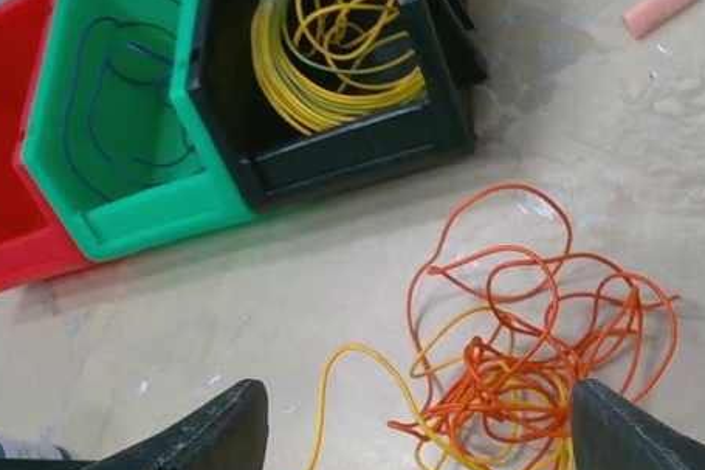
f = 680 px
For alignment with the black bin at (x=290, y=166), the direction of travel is left.
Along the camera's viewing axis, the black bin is 31.8 centimeters out.
